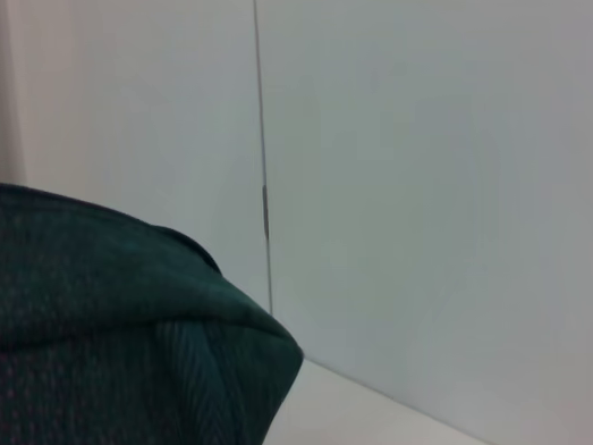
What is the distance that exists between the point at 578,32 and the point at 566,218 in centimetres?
9.6

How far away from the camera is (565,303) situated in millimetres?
376

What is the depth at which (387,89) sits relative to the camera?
0.461 meters

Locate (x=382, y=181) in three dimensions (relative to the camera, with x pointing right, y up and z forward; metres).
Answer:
(0.060, 0.029, 0.479)

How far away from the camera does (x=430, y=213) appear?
1.471 ft

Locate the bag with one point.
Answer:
[92, 363]

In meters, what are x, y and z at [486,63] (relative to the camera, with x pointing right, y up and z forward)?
(0.109, 0.091, 0.393)

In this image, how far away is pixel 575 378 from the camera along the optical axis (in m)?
0.379

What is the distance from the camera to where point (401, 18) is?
0.441 m

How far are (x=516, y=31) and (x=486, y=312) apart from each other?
16.7 cm

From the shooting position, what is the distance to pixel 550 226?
0.376 metres

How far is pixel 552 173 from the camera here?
1.211 feet

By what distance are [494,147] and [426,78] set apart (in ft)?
0.218

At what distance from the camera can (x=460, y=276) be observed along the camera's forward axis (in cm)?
43.6

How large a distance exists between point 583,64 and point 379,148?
0.159 m
